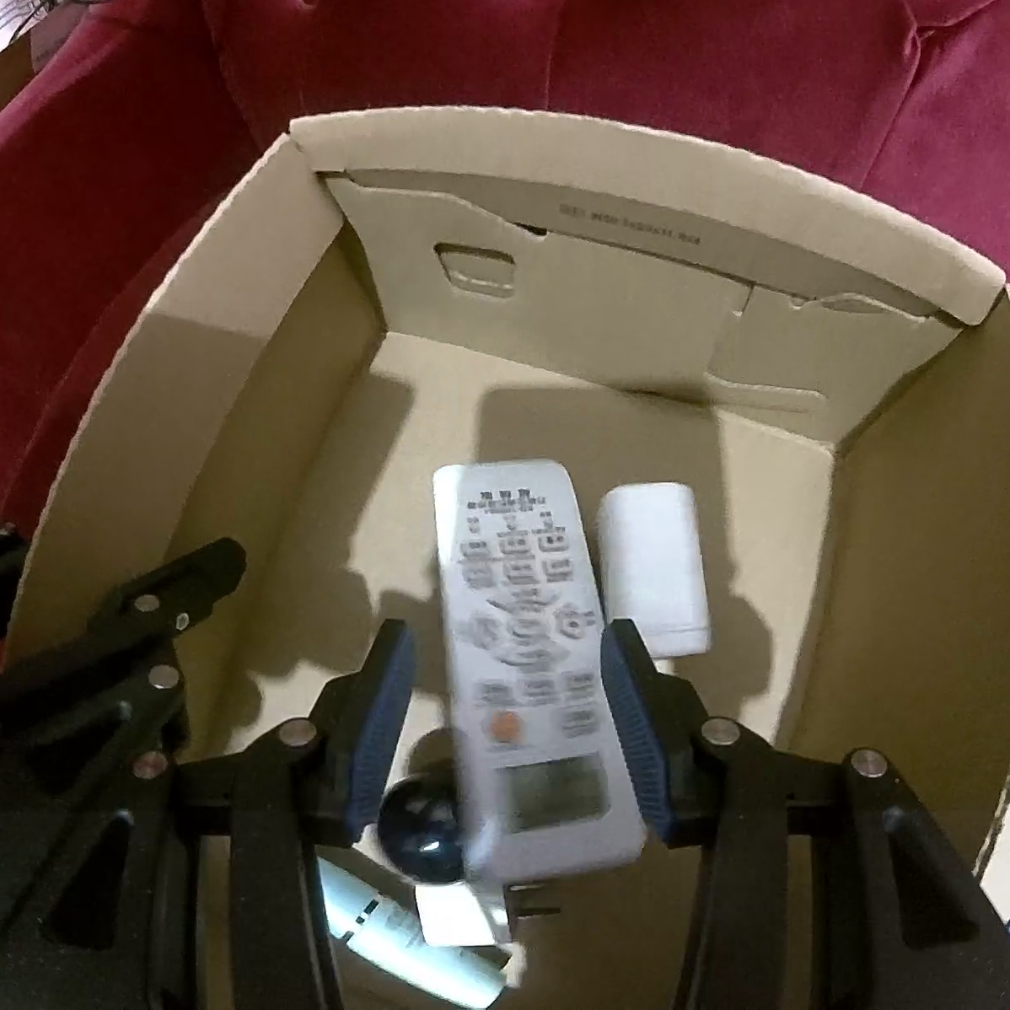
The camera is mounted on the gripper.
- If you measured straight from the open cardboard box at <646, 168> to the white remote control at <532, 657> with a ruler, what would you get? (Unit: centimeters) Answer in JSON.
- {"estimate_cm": 13.5}
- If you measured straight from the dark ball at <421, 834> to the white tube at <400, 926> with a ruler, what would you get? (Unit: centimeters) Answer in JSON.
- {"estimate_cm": 5.2}
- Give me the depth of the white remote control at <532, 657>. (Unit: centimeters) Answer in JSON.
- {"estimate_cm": 14.3}
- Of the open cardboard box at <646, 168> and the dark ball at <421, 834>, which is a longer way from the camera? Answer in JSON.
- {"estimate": "dark ball"}
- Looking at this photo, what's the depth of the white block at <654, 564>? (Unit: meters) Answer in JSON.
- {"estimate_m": 0.141}
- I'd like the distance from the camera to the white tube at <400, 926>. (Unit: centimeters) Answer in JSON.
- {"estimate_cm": 13.3}
